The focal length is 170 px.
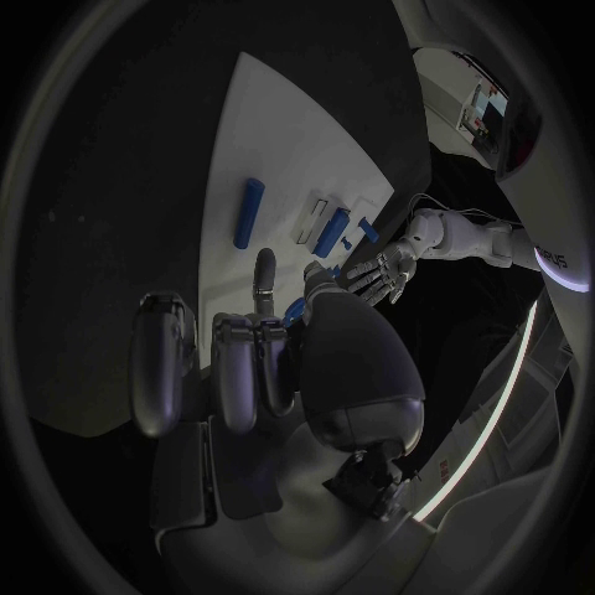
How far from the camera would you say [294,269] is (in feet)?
0.907

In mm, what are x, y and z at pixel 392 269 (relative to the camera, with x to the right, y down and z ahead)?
(260, -57, 393)

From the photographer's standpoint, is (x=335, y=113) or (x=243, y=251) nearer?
(x=335, y=113)

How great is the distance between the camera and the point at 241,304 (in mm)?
234

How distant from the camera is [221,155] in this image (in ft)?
0.293

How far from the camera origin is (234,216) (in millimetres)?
132

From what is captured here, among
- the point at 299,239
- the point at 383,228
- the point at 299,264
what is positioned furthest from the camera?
the point at 383,228

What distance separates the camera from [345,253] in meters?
0.383

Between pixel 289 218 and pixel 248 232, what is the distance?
0.063 meters

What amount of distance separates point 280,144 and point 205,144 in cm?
5.8

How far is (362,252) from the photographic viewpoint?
0.499 meters

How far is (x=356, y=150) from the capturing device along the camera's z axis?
0.163 metres

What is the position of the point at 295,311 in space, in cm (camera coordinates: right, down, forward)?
(0.5, 2.8, 39.6)

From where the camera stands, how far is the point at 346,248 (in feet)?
0.985

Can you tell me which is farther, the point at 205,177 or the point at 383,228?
the point at 383,228

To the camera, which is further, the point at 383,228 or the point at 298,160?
the point at 383,228

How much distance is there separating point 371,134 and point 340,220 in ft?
0.329

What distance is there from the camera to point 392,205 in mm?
389

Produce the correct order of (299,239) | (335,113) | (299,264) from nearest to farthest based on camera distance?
1. (335,113)
2. (299,239)
3. (299,264)

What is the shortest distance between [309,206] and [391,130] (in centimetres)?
16.2

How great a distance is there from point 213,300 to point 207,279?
1.30 inches

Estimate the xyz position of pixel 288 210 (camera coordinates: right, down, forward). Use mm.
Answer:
(-6, -74, 169)

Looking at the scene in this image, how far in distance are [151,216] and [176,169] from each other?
0.105 feet
